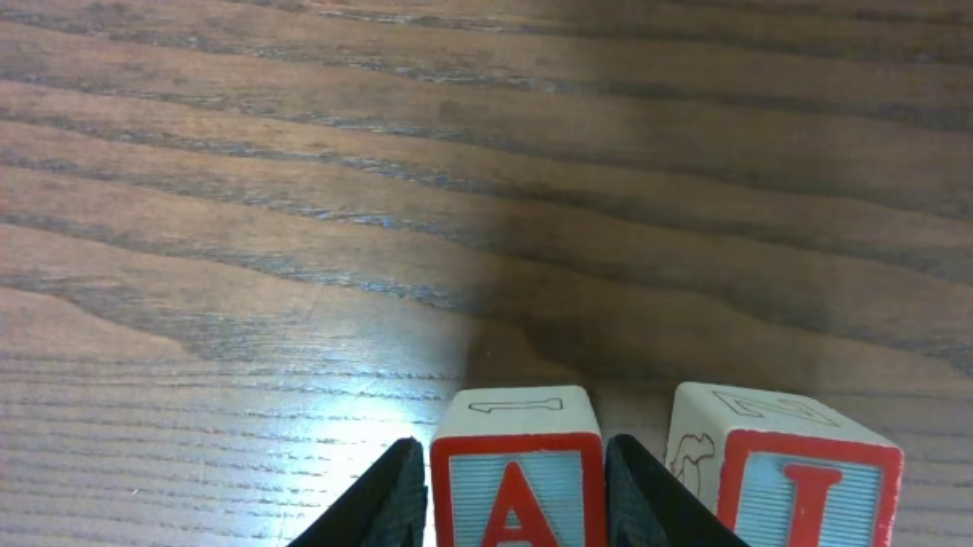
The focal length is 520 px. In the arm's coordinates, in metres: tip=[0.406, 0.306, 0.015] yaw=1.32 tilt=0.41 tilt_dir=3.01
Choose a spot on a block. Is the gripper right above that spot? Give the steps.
Block: pixel (518, 483)
Spot straight below the gripper: (506, 477)
Error right in the picture ≈ 0.002 m
Error up in the picture ≈ 0.003 m
Picture right, in the arm's axes = (cos(yaw), sin(yaw)) = (cos(1.32), sin(1.32)) = (0.248, 0.969)
Picture up, in the arm's axes = (-sin(yaw), cos(yaw)) = (-0.969, 0.248)
Move = error right × picture right + error up × picture up = 0.002 × (0.248, 0.969) + 0.003 × (-0.969, 0.248) = (-0.002, 0.003) m
New position = tip + move = (0.406, 0.306) + (-0.002, 0.003) = (0.404, 0.309) m
Distance to move = √((-0.002)² + 0.003²) = 0.004 m
Lined up (within 0.02 m)? 0.004 < 0.02, so yes
